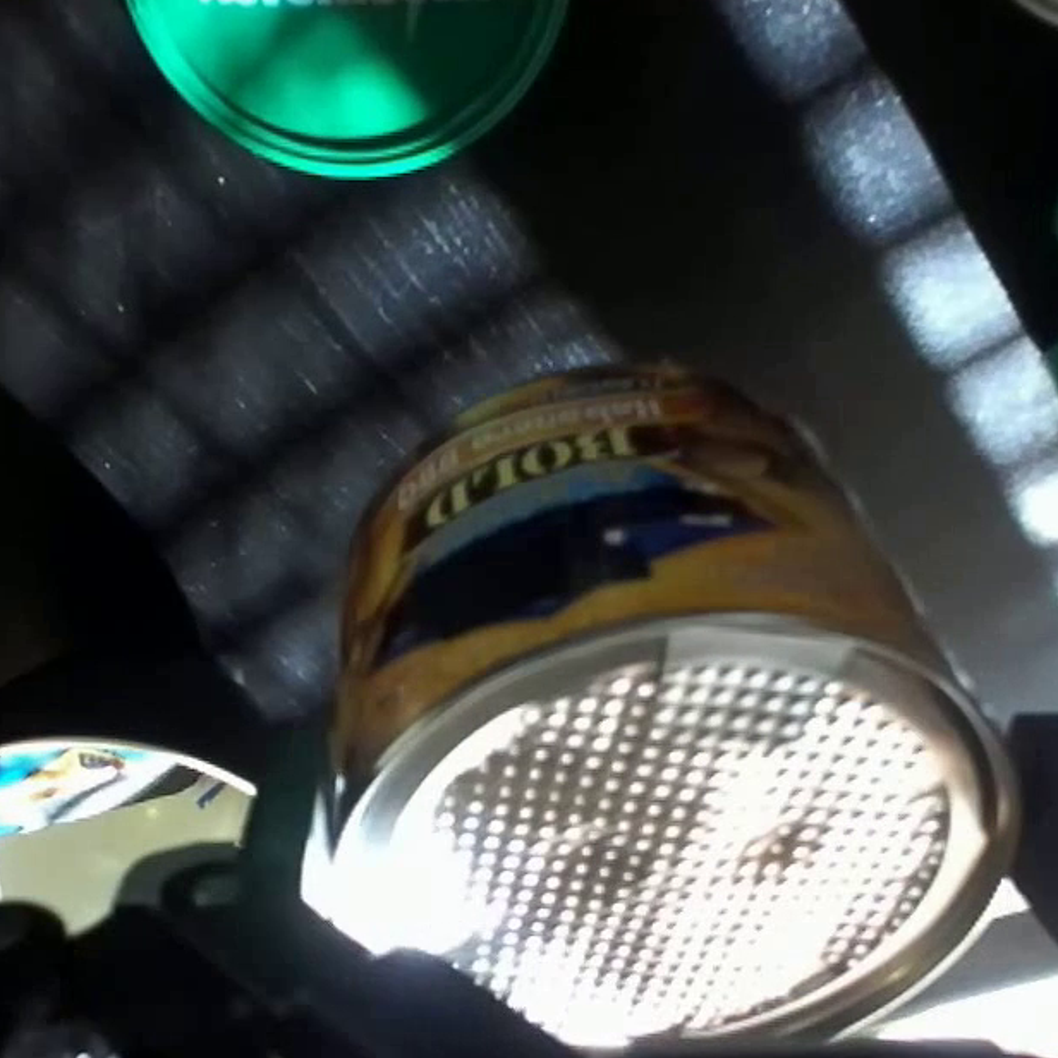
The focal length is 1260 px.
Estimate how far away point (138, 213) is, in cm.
28.5
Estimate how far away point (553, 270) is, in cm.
29.7
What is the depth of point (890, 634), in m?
0.136
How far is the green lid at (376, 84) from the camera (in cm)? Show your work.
Actual size ≈ 7.4 cm
Edge pixels: (170, 84), (531, 84)
Size in pixels = 531 - 170 = 361 px
Depth = focal length × actual size / size in pixels = 1260 × 7.4 / 361 = 25.8 cm
